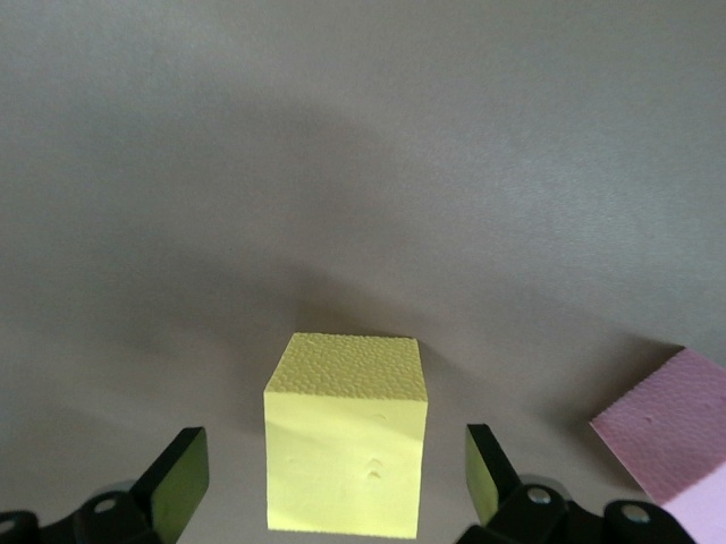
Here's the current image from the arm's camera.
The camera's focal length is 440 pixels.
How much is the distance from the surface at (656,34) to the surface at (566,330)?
Roughly 5.2 inches.

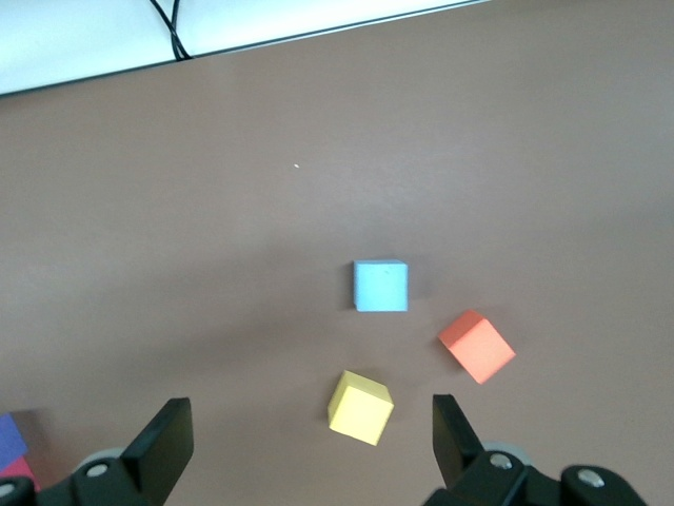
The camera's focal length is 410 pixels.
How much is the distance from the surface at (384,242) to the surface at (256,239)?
Roughly 6.8 inches.

